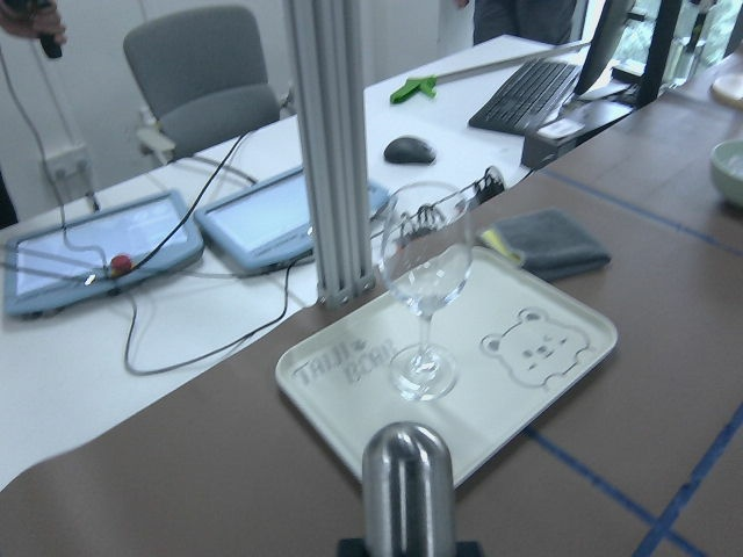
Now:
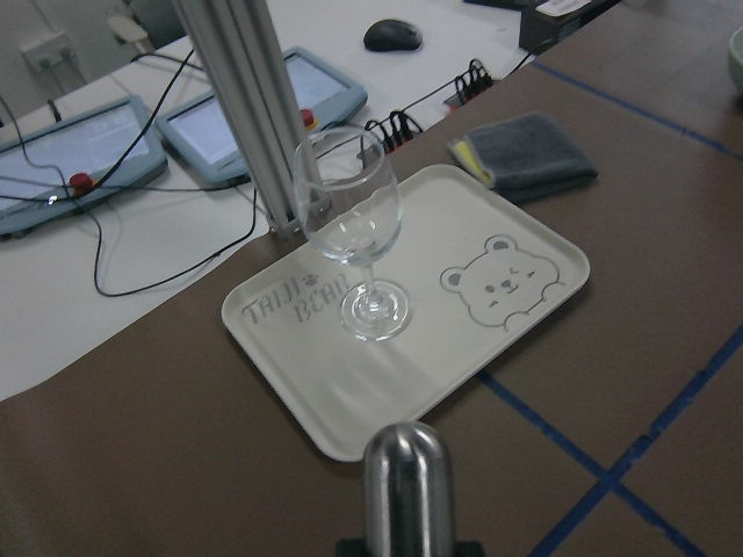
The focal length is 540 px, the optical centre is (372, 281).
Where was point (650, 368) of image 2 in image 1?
[685, 424]
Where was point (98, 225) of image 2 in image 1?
[133, 306]
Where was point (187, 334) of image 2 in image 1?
[240, 393]
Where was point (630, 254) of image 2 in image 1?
[651, 326]
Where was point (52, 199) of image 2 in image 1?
[91, 278]
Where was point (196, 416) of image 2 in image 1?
[253, 468]
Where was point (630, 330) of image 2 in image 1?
[661, 390]
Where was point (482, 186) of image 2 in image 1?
[512, 265]
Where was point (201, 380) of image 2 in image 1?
[256, 434]
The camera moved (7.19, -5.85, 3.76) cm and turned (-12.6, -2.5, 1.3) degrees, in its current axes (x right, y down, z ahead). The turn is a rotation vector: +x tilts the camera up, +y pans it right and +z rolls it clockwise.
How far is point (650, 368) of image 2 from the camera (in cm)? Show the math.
Same point in image 1: (685, 424)
Lens distortion: small
Corrected for the turn = (685, 424) rotated by (12.6, 2.5, -1.3) degrees = (709, 297)
Parallax in y = 297 − 368 = -71 px
Pixels from centre = 297 − 281 = 16 px
Depth = (focal length × move down − pixels from centre × move ahead) ÷ parallax = (540 × (-5.85) − 16 × 3.76) ÷ (-71) = (-3159 − 60.16) ÷ (-71) = -3219.16 ÷ (-71) = 45.3 cm
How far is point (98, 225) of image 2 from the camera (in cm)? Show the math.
Same point in image 1: (133, 306)
Lens distortion: small
Corrected for the turn = (133, 306) rotated by (12.6, 2.5, -1.3) degrees = (157, 192)
Parallax in x = 157 − 98 = 59 px
Pixels from centre = 157 − 372 = -215 px
Depth = (focal length × move right − pixels from centre × move ahead) ÷ parallax = (540 × 7.19 − (-215) × 3.76) ÷ 59 = (3882.6 − (-808.4)) ÷ 59 = 4691 ÷ 59 = 79.5 cm
